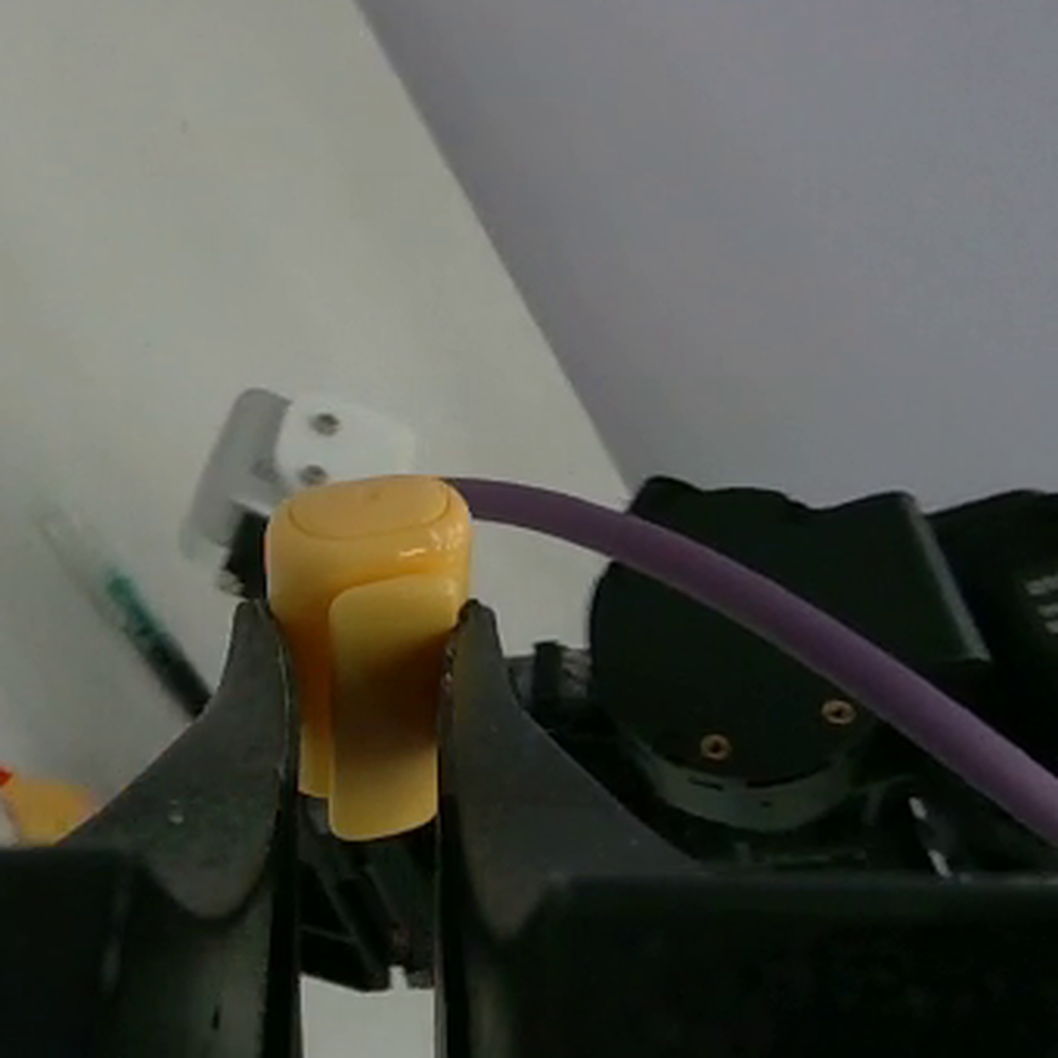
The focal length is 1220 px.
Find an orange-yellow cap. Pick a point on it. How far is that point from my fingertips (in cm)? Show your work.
Where the fingertips would meet: at (373, 631), depth ≈ 14.9 cm
Orange-yellow cap: at (364, 553), depth ≈ 13.2 cm
Forward = object depth - fingertip depth = 13.2 - 14.9 = -1.7 cm
Right of the fingertips ≈ -0.1 cm
Down from the fingertips ≈ -1.1 cm
Distance = sqrt(forward^2 + right^2 + down^2) = sqrt((-1.7)^2 + (-0.1)^2 + (-1.1)^2) = 2.0 cm
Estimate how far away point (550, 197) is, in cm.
88.8
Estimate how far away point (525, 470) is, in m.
0.72
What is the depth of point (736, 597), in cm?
20.5
